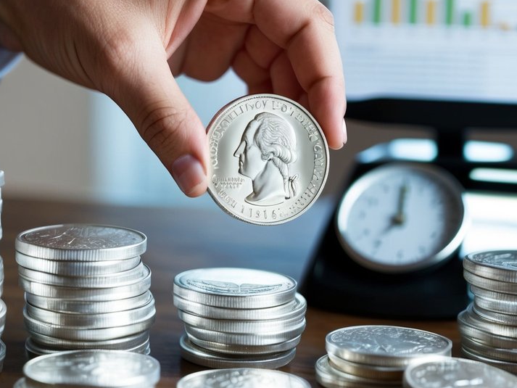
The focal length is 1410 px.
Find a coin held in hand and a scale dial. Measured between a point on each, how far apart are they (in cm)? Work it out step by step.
Coin held in hand: pixel (266, 159), depth: about 51.7 cm
Scale dial: pixel (402, 217), depth: about 60.4 cm
Offset across the image: about 6.3 cm
Depth offset = 60.4 - 51.7 = 8.7 cm
Straight-line distance = sqrt(offset across the image^2 + depth offset^2) = sqrt(6.3^2 + 8.7^2) = 10.7 cm
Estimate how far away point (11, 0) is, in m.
0.558
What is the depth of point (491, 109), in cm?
64.4
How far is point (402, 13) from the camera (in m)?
0.666
